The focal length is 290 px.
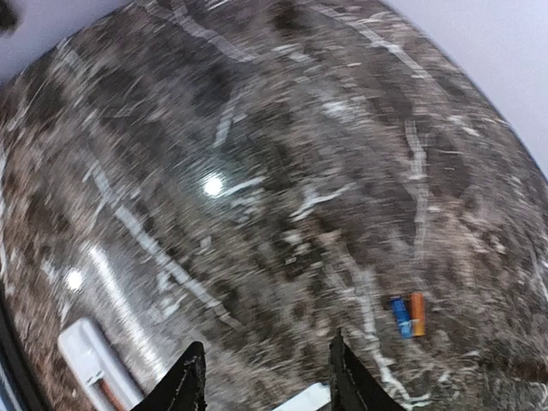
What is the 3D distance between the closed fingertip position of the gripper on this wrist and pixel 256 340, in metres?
0.17

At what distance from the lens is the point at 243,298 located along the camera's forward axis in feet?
0.84

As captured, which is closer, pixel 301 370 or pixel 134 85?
pixel 301 370

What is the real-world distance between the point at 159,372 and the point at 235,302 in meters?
0.10

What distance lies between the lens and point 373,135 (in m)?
0.31

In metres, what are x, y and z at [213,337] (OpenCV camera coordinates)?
(-0.047, 0.118, 0.244)

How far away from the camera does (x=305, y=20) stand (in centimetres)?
36.4

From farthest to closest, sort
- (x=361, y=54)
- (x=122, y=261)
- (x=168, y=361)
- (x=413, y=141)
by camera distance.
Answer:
(x=361, y=54) → (x=413, y=141) → (x=122, y=261) → (x=168, y=361)

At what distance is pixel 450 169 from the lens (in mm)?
297

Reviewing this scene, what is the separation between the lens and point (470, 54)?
35.3cm

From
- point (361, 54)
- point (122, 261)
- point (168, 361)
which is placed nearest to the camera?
point (168, 361)

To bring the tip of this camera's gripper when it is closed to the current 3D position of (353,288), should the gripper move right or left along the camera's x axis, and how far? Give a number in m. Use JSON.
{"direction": "right", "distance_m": 0.081}

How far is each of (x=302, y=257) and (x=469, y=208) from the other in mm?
207

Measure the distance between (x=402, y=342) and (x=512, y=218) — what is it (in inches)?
8.57

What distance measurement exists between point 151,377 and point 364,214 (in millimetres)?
260

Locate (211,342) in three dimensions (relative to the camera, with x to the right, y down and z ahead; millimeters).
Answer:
(-50, 123, 242)

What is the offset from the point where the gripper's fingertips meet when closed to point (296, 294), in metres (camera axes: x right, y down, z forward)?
(0.027, 0.028, 0.163)

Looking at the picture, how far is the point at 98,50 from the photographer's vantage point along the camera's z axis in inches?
13.73

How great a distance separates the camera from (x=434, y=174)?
0.966 feet

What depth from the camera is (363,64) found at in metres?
0.34

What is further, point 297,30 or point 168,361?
point 297,30

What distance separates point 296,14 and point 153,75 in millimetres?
224

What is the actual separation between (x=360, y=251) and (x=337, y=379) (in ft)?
0.66

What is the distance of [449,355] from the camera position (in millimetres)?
236

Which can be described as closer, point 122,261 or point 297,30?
point 122,261

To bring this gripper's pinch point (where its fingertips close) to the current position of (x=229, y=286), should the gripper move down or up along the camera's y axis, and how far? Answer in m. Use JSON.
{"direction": "down", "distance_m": 0.021}

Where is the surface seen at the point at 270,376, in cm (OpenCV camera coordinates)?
(0.4, 15.3, 23.4)
